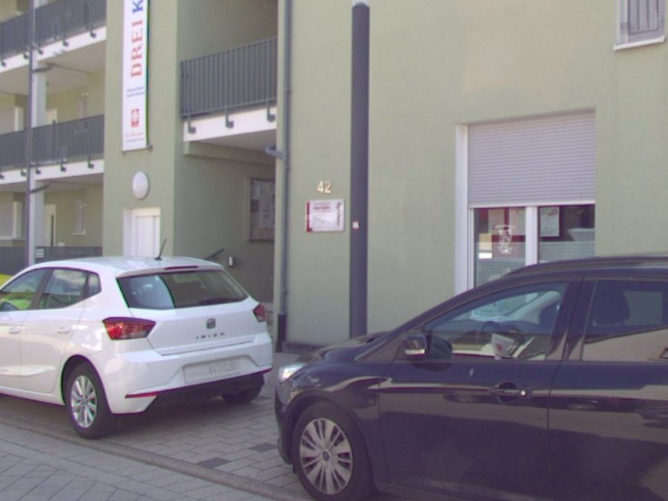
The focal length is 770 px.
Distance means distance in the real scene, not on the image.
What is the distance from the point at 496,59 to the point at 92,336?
526 centimetres

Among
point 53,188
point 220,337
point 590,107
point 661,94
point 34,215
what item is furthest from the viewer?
point 53,188

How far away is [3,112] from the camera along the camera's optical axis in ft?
85.2

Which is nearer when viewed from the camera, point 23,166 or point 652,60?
point 652,60

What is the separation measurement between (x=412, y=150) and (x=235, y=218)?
5243 millimetres

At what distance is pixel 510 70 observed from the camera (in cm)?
859

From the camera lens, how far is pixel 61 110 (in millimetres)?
24874

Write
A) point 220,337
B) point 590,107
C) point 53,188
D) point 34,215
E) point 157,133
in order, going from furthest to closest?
1. point 53,188
2. point 34,215
3. point 157,133
4. point 590,107
5. point 220,337

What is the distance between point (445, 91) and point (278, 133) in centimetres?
296

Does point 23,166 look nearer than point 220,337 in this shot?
No

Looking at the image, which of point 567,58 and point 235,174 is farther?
point 235,174

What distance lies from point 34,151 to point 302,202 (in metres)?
12.4

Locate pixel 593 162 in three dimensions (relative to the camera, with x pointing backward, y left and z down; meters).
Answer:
(-8.07, -2.79, -0.92)

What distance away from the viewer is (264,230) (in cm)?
1442

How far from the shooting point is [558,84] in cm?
814

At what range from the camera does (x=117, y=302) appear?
6.48m

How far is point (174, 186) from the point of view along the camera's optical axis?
1311cm

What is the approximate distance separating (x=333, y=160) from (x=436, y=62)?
2038 mm

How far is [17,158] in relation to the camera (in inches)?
843

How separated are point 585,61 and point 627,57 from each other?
0.46m

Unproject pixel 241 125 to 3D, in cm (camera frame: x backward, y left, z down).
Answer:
(-1210, 139, -188)

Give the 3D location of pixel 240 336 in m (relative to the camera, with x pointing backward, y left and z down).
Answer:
(-6.87, 0.80, 0.72)

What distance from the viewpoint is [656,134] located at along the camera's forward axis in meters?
7.41
